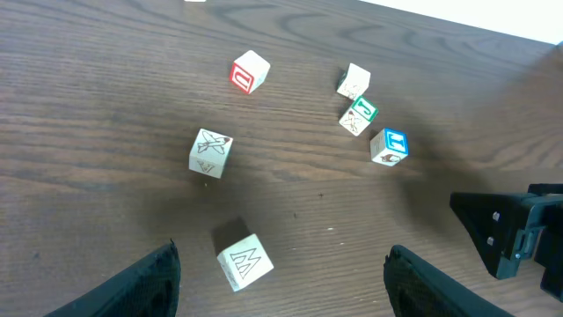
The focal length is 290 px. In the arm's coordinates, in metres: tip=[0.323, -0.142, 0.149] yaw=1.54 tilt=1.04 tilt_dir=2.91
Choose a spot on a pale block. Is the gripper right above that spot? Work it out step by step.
Pale block: at (243, 259)
Spot straight below the gripper: (215, 299)
Error right in the image ≈ 0.013 m
Error up in the image ≈ 0.025 m
Image right, in the arm's axes = (cos(yaw), sin(yaw)) = (cos(1.54), sin(1.54)) = (0.031, 1.000)
Image up, in the arm's axes = (-sin(yaw), cos(yaw)) = (-1.000, 0.031)
Move = error right × image right + error up × image up = 0.013 × (0.031, 1.000) + 0.025 × (-1.000, 0.031) = (-0.025, 0.014) m
Goal = tip + move = (0.323, -0.142) + (-0.025, 0.014) = (0.298, -0.128) m
Distance to move = √((-0.025)² + 0.014²) = 0.029 m
Lined up (within 0.02 m)? 0.029 ≥ 0.02, so no
